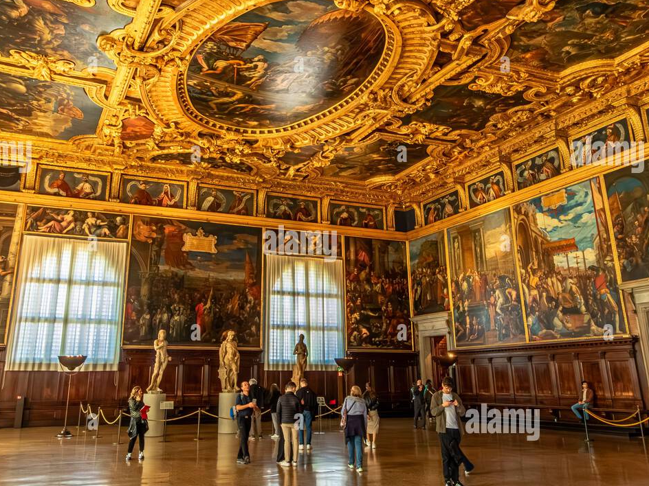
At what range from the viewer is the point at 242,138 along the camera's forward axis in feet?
54.1

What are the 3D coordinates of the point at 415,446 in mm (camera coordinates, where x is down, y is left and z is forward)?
(4764, -2110, 10665)

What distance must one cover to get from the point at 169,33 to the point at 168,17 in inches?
21.2

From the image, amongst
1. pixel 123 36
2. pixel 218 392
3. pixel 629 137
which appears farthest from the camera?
pixel 218 392

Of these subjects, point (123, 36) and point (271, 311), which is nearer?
point (123, 36)

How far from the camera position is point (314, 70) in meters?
13.2

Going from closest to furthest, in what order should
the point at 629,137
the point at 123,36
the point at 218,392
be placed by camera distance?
1. the point at 123,36
2. the point at 629,137
3. the point at 218,392

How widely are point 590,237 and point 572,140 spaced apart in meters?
3.40

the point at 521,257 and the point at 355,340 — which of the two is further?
the point at 355,340

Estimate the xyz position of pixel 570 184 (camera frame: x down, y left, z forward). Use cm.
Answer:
(-182, -782, 1548)

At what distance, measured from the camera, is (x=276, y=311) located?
1893 centimetres

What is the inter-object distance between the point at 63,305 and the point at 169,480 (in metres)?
11.7

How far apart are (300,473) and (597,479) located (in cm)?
461

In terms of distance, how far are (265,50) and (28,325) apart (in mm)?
12012

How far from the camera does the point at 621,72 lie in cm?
1347

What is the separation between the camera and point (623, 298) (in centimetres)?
1360

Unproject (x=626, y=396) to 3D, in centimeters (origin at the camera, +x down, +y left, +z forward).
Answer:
(431, -838, 1316)

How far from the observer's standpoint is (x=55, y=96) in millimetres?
13708

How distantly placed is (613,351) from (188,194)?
1552 cm

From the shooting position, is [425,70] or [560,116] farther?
[560,116]

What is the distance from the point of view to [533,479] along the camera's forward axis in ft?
23.3

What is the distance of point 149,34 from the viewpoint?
37.3 ft

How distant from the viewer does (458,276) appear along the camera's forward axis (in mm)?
19178
